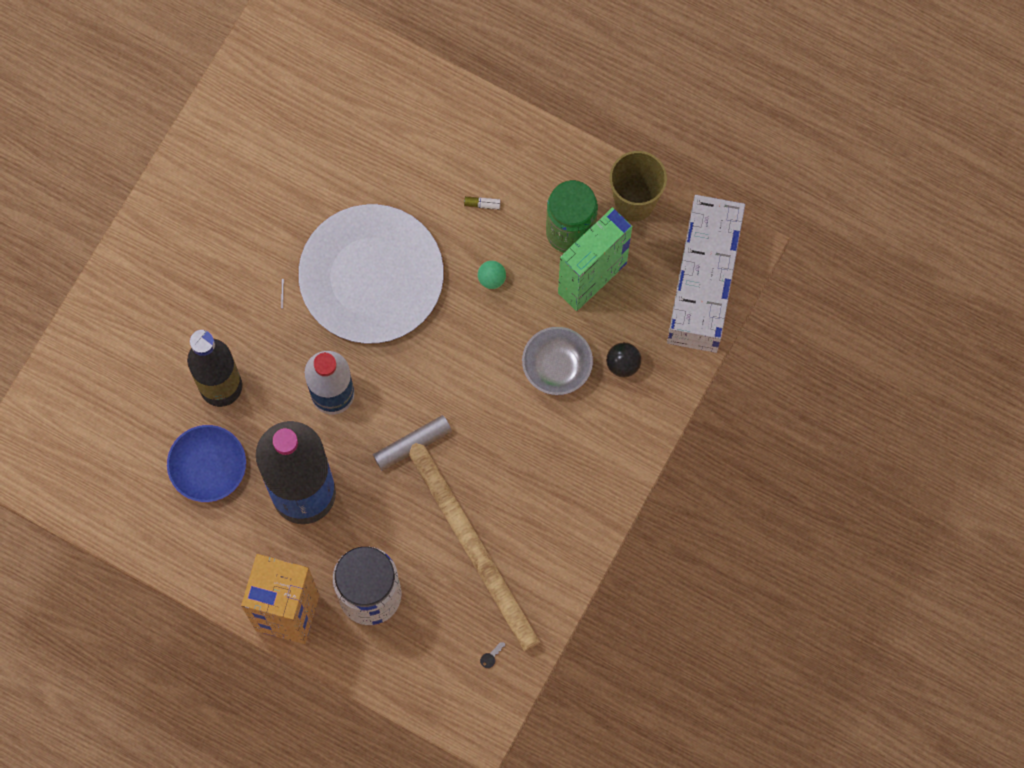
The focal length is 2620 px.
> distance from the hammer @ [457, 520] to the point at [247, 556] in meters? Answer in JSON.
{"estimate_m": 0.29}
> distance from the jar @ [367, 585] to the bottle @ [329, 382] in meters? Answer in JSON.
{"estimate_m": 0.28}
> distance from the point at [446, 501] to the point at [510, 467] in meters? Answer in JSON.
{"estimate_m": 0.10}
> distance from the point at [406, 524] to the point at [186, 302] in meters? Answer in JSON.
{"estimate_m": 0.44}
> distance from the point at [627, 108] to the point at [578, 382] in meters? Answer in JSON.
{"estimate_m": 0.96}
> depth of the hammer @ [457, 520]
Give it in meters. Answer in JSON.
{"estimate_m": 3.54}
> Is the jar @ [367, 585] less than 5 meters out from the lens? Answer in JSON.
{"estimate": true}
